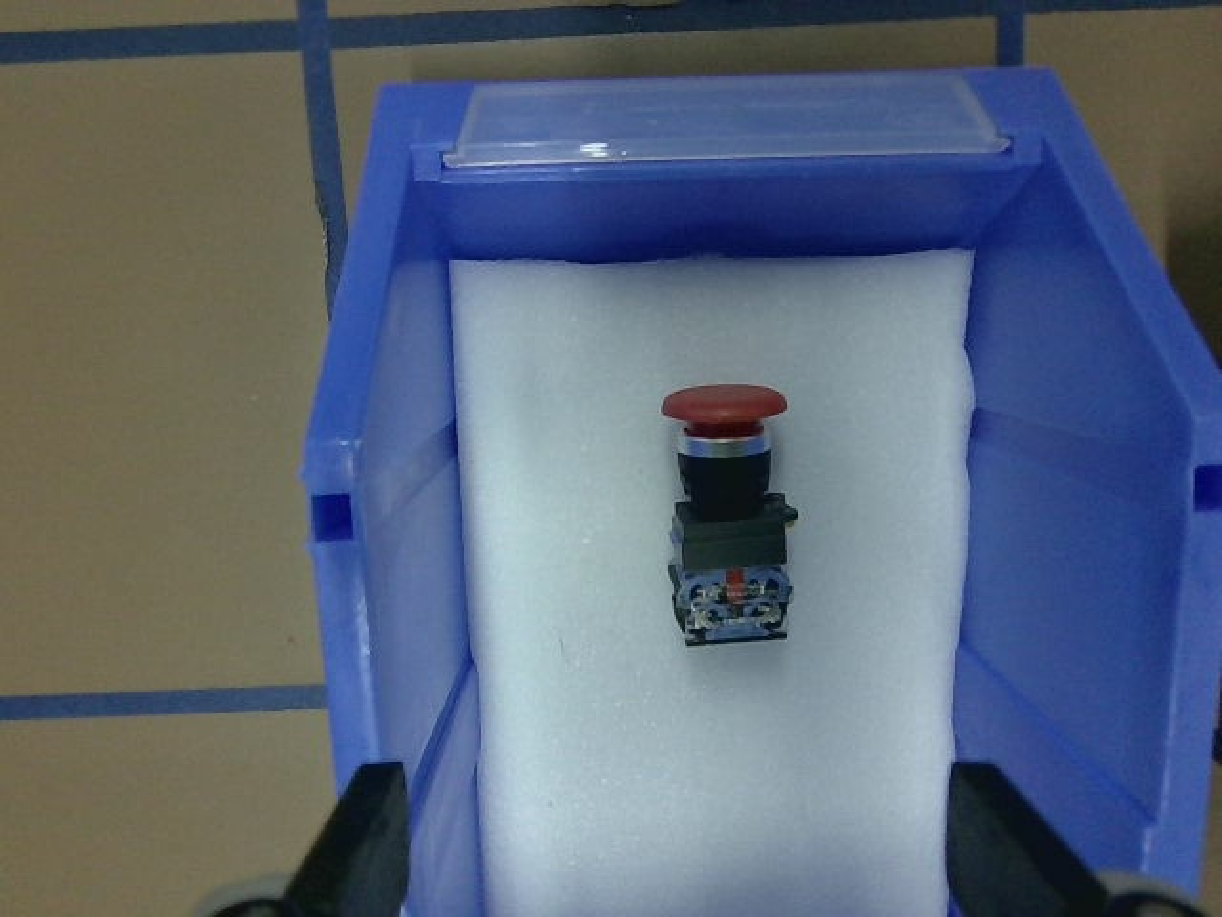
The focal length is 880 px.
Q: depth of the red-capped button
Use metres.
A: 0.268 m
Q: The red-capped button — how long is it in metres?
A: 0.037 m
